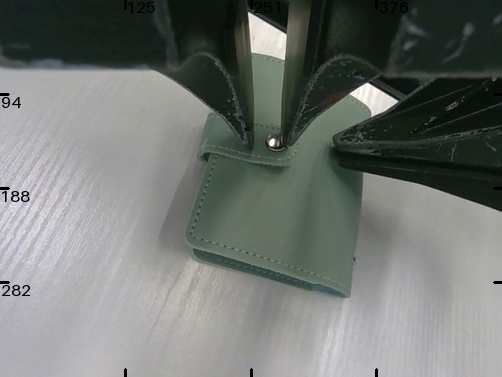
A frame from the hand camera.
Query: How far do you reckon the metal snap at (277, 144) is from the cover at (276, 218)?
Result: About 3.4 centimetres.
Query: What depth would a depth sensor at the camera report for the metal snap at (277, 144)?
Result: About 15.2 centimetres.
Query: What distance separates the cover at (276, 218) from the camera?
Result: About 14.2 centimetres.
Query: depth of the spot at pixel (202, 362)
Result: About 13.0 centimetres.
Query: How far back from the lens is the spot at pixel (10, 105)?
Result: About 13.3 centimetres.
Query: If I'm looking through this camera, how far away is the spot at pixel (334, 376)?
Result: About 14.6 centimetres.
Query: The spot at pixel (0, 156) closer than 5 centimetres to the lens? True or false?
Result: False.
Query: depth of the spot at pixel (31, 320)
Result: About 11.6 centimetres.
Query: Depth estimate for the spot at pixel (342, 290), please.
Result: About 14.0 centimetres.
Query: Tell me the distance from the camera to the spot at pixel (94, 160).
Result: About 13.8 centimetres.
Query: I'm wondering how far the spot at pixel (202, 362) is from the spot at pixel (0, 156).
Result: About 10.8 centimetres.
